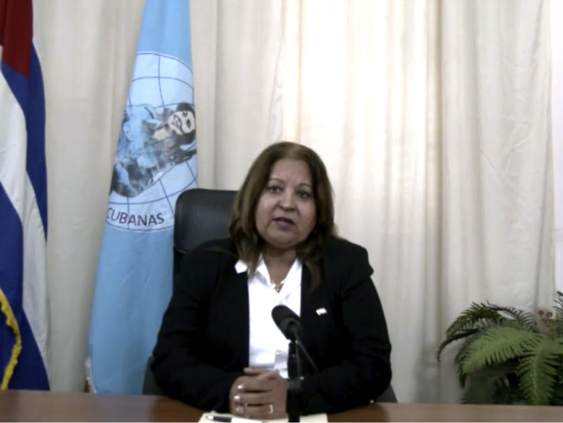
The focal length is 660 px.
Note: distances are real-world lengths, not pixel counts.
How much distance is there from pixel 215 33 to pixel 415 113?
3.33ft

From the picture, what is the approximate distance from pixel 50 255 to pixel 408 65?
6.20 ft

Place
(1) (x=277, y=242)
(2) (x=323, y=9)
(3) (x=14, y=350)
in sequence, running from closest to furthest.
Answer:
(1) (x=277, y=242), (3) (x=14, y=350), (2) (x=323, y=9)

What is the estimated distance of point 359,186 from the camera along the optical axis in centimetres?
311

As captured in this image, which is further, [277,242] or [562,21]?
[562,21]

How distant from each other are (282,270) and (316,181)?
30cm

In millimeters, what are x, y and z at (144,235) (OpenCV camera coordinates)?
(-572, 100, 2753)

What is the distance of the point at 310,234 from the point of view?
7.07 feet

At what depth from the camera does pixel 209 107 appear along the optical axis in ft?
10.2

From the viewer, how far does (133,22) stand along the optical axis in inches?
123

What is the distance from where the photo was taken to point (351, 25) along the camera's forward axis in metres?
3.11

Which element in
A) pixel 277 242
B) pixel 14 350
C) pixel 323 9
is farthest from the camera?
pixel 323 9

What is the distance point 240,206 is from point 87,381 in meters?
1.36

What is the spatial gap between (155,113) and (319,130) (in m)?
0.80

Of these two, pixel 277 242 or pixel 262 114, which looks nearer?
pixel 277 242

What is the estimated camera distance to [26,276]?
2765mm

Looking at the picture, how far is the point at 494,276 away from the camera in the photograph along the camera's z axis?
3049 mm

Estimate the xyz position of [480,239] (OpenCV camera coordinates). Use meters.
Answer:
(0.92, 0.13, 3.07)

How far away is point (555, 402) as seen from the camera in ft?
8.50

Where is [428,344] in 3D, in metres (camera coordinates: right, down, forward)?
(0.69, 0.62, 3.11)

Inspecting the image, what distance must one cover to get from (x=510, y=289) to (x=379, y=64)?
1.20 m

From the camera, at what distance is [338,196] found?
10.2 ft
